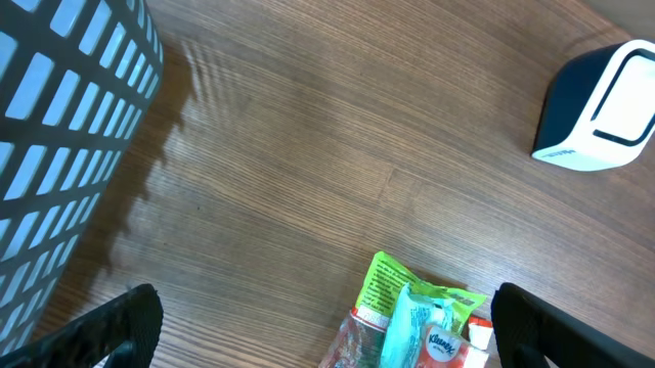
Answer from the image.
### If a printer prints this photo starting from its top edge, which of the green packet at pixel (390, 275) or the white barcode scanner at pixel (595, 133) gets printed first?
the white barcode scanner

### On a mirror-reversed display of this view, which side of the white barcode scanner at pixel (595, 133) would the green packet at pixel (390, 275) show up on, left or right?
right

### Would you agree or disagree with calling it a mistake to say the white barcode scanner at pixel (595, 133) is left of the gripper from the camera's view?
agree

